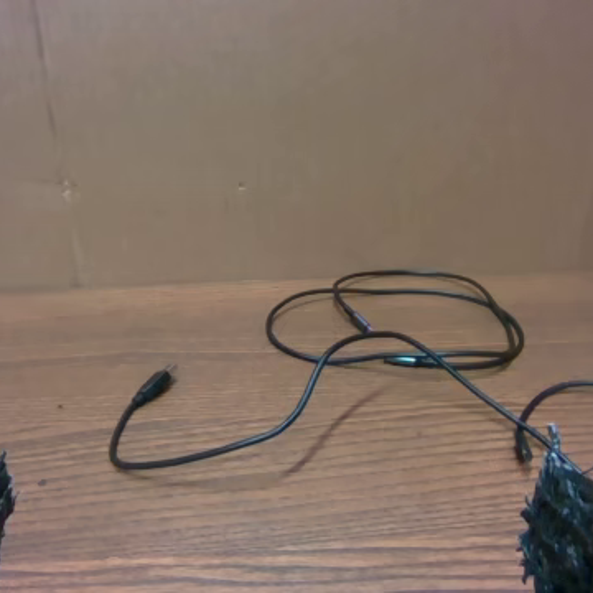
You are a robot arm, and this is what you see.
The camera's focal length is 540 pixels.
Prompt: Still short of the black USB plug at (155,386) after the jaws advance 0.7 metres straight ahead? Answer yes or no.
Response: no

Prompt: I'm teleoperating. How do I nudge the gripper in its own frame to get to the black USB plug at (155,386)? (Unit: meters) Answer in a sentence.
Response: Move the gripper 0.097 metres left, 0.176 metres down and 0.289 metres forward.

